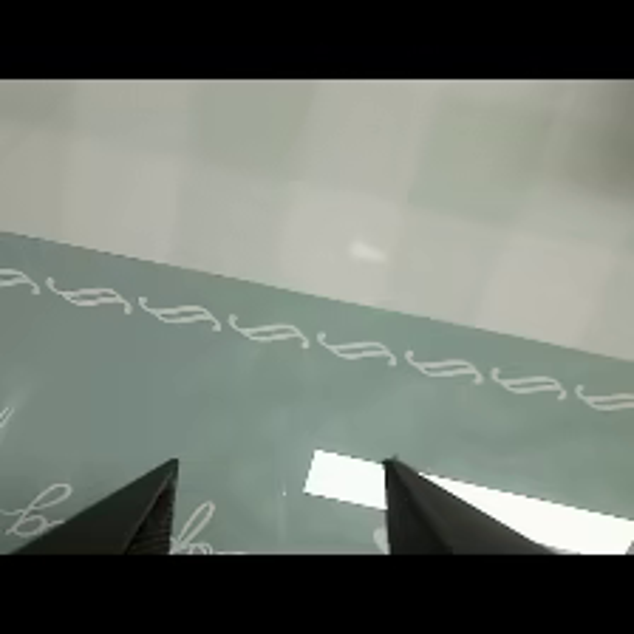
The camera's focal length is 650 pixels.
Estimate the distance from the camera to the spot at pixel (49, 485). [millimetres] Number only.
295
Say the depth of the spot at pixel (508, 493). [millimetres] Number only.
290
From the camera, how far is the spot at pixel (191, 363) (millimetres)? Number only.
265
What distance is the spot at pixel (366, 321) from the camera at (millimetres)? Number only.
255
Tell me the distance between the spot at pixel (137, 338) and the spot at pixel (106, 244). [millimetres] Number only.
39
Give me the depth of the spot at pixel (106, 244). [millimetres] Number only.
243
